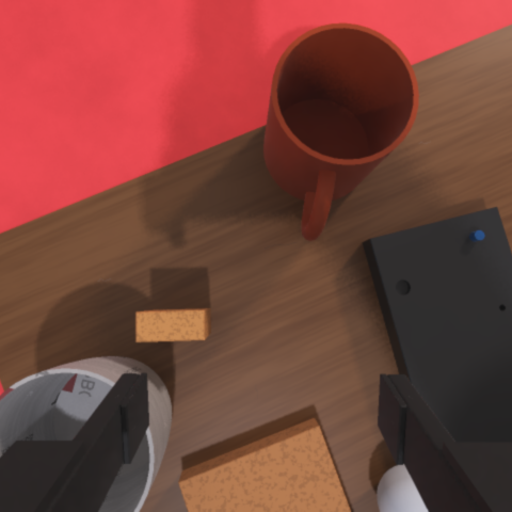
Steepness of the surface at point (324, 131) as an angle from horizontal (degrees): 0
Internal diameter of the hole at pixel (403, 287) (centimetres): 1.0
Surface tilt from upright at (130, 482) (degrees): 5
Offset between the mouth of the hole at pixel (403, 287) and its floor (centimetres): 0.4
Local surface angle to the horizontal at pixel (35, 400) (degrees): 86
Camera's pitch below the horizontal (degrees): 84
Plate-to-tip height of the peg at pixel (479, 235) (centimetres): 0.7
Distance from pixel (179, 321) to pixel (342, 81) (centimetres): 19.4
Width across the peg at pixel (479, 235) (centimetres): 0.7
